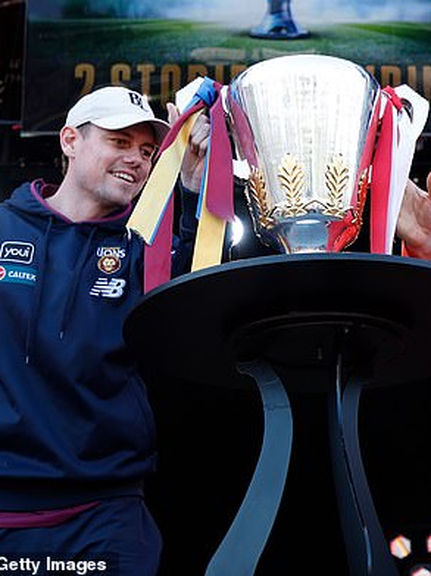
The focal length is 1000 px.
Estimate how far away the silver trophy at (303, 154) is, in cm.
131.2
